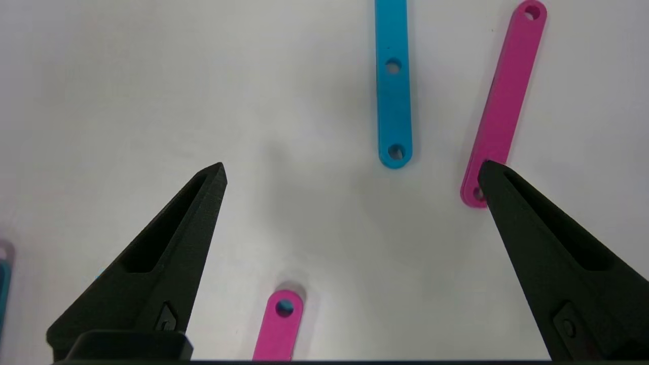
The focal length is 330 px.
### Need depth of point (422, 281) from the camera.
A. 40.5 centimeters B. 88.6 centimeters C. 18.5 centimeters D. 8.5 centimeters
C

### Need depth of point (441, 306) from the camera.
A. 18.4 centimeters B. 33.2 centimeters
A

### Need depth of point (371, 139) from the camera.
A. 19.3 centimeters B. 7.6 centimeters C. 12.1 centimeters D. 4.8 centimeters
A

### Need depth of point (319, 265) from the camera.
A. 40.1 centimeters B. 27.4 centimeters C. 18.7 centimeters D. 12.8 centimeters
C

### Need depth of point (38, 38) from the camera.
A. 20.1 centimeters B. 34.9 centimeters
A

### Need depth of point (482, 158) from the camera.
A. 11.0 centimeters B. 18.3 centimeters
B

